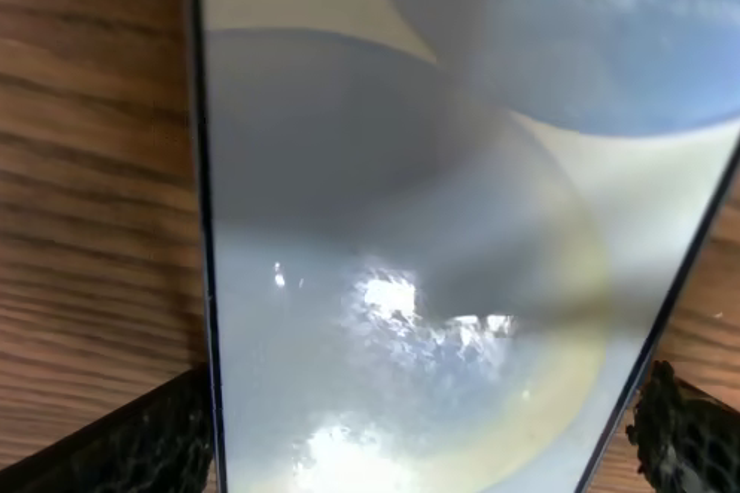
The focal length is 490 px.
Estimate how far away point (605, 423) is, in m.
0.095
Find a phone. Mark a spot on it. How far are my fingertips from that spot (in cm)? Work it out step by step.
Where the fingertips would meet: at (432, 396), depth ~ 9.5 cm
Phone: at (477, 115), depth ~ 6.7 cm
Forward = object depth - fingertip depth = 6.7 - 9.5 = -2.8 cm
Right of the fingertips ~ 0.6 cm
Down from the fingertips ~ -4.9 cm
Total distance = sqrt(forward**2 + right**2 + down**2) = sqrt((-2.8)**2 + 0.6**2 + (-4.9)**2) = 5.7 cm
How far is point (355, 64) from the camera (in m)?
0.065
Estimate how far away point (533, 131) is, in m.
0.069
